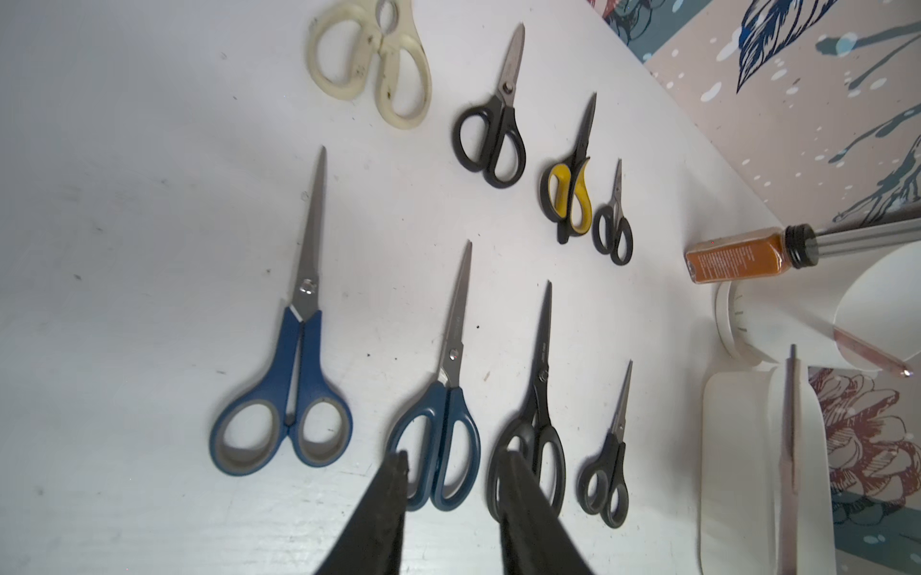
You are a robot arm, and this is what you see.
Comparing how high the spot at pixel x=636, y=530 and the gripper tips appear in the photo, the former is lower.
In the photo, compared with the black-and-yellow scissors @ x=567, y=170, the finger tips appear lower.
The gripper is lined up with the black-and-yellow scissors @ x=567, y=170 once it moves 10.6 centimeters to the right and 3.8 centimeters up.
